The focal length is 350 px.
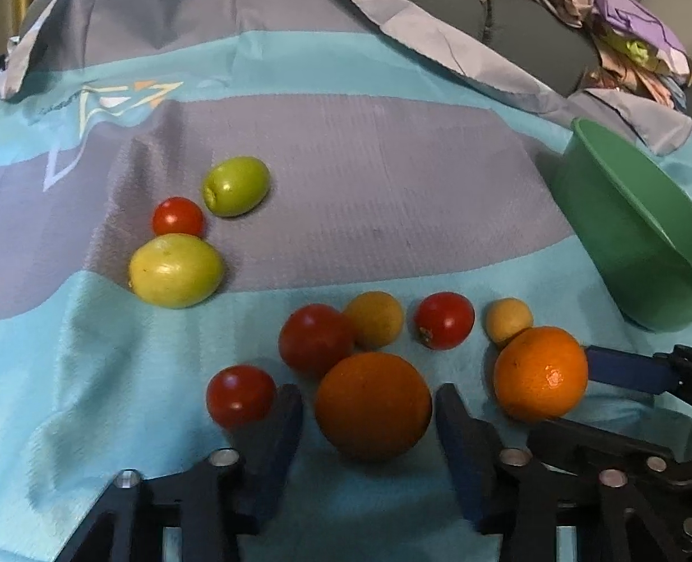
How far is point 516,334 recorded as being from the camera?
0.504 feet

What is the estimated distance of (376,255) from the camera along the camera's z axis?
18.8 cm

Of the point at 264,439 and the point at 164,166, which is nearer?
the point at 264,439

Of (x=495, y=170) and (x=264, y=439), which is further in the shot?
(x=495, y=170)

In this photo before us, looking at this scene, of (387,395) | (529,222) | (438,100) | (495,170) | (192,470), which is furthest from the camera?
(438,100)

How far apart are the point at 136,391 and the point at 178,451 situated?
0.110ft

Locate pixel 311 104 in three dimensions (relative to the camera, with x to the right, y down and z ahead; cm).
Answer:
(-2.8, -13.6, 24.2)

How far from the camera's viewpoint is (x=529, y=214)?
205mm

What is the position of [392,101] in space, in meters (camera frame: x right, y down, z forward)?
(0.036, -0.149, 0.258)

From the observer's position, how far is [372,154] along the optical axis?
9.33 inches

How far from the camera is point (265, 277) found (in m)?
0.173

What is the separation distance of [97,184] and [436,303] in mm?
210

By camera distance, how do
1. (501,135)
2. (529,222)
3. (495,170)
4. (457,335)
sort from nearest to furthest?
(457,335)
(529,222)
(495,170)
(501,135)

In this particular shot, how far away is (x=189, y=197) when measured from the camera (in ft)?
0.625

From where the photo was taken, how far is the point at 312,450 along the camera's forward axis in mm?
122

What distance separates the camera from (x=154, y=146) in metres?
0.185

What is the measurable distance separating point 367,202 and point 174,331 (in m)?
0.134

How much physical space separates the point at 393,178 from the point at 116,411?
208mm

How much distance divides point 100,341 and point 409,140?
0.240m

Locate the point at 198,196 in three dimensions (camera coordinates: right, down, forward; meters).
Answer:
(-0.091, -0.052, 0.194)

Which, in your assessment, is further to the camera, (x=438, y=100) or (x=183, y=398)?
(x=438, y=100)

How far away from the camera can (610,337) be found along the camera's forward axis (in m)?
0.153

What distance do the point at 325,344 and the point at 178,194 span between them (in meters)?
0.133
